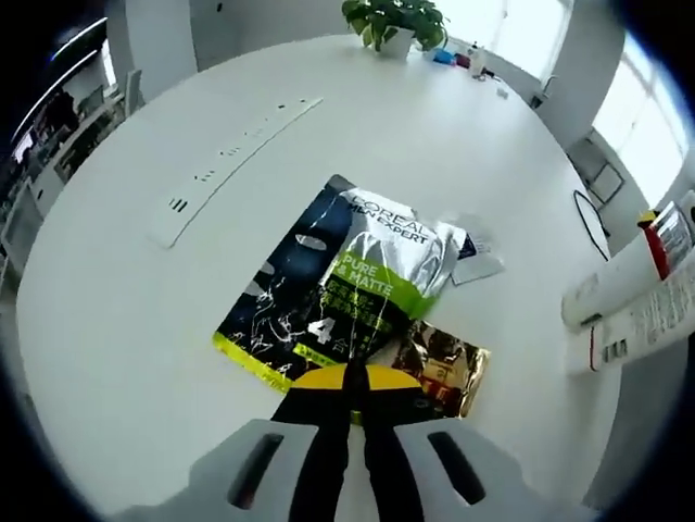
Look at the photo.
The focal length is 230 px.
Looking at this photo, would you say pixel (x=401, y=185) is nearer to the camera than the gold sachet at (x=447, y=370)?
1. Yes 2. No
2.

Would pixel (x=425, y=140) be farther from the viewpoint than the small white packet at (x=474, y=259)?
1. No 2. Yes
2.

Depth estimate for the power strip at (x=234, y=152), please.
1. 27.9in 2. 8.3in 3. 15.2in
2.

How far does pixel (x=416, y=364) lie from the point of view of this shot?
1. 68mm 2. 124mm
2.

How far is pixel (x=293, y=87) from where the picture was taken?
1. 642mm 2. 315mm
2.

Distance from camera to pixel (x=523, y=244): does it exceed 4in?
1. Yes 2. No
1.

